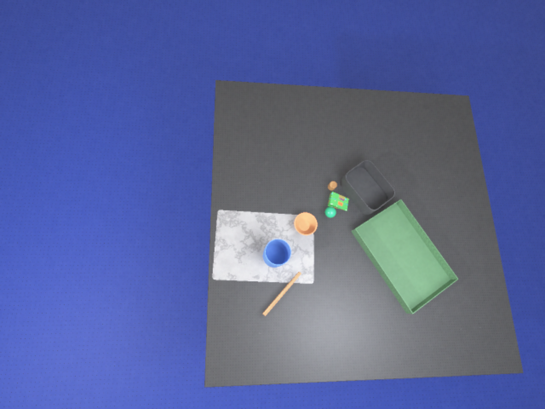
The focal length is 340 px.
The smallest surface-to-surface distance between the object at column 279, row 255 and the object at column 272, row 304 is 5.8 cm.
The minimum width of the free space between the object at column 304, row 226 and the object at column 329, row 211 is 4.7 cm.
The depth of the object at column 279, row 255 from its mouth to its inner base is 9.6 cm.
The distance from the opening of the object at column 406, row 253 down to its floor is 4.1 cm.
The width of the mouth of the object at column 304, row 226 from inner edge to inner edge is 7.6 cm.
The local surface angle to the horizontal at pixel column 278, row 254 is 1°.
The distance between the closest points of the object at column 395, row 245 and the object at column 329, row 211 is 8.4 cm.
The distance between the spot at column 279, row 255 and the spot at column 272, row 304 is 16.9 cm.
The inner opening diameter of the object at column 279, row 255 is 8.2 cm.
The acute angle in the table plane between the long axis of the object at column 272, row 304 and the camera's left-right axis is 48°.
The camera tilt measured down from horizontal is 73°.
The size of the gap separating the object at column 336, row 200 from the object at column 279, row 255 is 23.7 cm.
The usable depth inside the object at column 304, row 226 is 2.7 cm.
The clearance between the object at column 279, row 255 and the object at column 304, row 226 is 7.4 cm.
